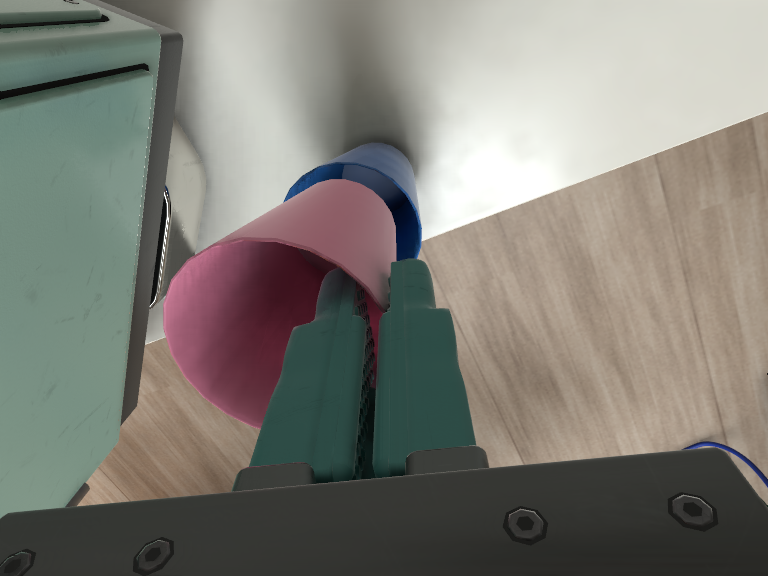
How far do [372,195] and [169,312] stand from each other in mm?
86

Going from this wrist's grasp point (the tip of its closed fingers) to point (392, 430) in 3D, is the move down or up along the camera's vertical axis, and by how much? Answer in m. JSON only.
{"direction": "down", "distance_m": 0.019}

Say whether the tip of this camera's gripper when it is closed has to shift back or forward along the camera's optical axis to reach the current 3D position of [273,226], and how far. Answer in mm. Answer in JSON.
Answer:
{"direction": "back", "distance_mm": 19}

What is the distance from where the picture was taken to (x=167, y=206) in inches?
11.07

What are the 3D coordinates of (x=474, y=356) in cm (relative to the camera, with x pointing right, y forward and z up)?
(24.5, 139.8, -18.5)

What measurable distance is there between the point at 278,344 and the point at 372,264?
0.060 meters

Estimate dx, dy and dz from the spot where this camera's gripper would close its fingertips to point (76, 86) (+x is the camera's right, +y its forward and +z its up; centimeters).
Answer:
(-9.7, 1.1, 6.9)

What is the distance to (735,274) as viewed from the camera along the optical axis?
1.182 m

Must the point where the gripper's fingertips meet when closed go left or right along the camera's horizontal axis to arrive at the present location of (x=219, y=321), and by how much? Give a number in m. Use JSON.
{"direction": "left", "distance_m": 0.052}

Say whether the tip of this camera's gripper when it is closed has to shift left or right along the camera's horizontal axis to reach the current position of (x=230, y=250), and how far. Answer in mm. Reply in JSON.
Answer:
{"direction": "left", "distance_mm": 48}

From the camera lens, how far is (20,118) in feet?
0.472

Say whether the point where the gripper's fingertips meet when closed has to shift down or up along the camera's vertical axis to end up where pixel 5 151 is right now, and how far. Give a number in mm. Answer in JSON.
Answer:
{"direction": "up", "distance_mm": 43}

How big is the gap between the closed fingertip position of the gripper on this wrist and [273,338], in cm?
5.0

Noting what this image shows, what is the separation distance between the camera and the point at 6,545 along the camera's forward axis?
6.6 cm

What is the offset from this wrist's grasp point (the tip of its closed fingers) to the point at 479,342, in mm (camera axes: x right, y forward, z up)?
(254, 1220, -140)

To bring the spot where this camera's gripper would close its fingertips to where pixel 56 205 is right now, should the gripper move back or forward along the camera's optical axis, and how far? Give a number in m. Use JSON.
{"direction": "forward", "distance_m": 0.020}

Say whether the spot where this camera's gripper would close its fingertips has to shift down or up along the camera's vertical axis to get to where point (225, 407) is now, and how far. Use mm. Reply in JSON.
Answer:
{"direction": "down", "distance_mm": 31}

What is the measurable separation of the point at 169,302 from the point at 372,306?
2.98 inches

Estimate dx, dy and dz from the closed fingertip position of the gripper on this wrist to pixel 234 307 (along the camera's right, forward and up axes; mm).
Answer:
(-50, 21, -2)

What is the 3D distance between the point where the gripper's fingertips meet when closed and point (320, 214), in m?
0.032
